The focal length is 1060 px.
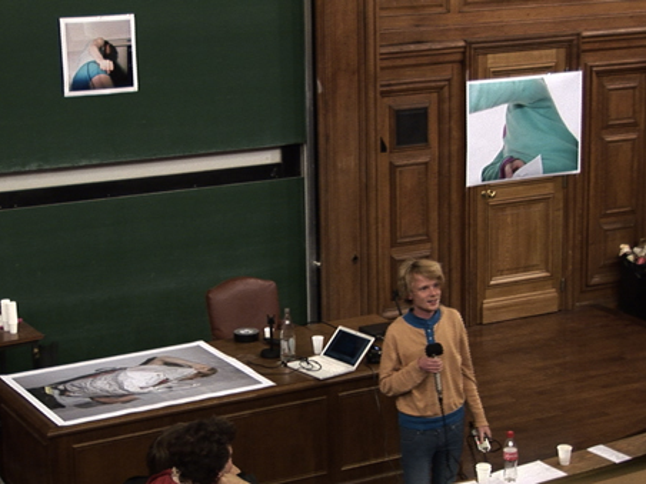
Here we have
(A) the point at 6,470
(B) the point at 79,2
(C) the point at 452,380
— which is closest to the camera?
(C) the point at 452,380

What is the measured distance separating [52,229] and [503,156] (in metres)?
3.34

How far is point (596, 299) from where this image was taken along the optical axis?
8.43 meters

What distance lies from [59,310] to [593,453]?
3538mm

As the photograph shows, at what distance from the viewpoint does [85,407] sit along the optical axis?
4.63m

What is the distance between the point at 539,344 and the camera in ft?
24.9

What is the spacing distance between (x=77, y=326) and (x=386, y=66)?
2.70 meters

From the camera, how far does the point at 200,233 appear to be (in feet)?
22.3

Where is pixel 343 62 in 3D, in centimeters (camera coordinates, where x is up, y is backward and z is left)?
(119, -700, -14)

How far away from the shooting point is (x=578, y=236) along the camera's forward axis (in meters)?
8.24

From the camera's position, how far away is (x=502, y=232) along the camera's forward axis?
7976 millimetres

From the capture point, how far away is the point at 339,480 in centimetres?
512

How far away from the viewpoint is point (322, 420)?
5.00m

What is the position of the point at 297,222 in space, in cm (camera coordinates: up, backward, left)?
(13, -714, 17)

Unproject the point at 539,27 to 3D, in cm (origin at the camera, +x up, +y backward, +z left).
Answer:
(157, -774, -158)

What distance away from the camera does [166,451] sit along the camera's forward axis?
3359 mm

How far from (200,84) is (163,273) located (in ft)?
3.95

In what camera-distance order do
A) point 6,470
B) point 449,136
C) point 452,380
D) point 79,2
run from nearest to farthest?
1. point 452,380
2. point 6,470
3. point 79,2
4. point 449,136

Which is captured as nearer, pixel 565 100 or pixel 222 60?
pixel 222 60

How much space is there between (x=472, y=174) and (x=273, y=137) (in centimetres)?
163

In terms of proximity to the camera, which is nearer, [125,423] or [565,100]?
[125,423]

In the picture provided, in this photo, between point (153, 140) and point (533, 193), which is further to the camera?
point (533, 193)

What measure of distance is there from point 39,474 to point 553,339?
4.29 metres
